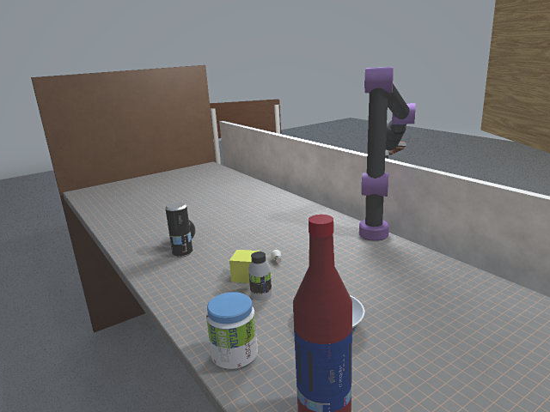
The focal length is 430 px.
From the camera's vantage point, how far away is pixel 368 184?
3.561 ft

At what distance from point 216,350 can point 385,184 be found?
60.4 cm

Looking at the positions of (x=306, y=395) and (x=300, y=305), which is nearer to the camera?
(x=300, y=305)

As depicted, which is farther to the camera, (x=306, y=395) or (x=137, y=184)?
(x=137, y=184)

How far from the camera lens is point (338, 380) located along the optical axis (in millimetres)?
547

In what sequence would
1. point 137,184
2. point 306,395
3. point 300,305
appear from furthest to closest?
point 137,184 > point 306,395 > point 300,305

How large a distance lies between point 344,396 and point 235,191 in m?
1.08

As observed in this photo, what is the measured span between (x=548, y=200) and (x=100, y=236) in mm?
1143

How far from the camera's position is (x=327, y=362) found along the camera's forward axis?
1.750 ft

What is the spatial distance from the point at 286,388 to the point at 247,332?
0.340 feet

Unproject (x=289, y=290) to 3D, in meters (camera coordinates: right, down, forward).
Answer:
(0.030, 0.183, 0.923)

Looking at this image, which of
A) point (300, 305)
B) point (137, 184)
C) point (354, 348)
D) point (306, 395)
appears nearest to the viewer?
point (300, 305)

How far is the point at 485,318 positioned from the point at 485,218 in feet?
0.92

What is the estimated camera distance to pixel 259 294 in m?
0.89

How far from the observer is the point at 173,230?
42.24 inches

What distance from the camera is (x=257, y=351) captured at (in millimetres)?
732

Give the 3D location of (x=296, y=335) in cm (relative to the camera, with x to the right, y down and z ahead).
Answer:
(2.8, 16.6, 54.6)

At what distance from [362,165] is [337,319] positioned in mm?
832

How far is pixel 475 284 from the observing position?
90.2cm

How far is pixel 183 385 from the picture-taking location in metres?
1.57

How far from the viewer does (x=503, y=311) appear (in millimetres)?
810

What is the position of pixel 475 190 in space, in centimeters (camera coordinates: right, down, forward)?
(46.9, -3.5, 98.9)
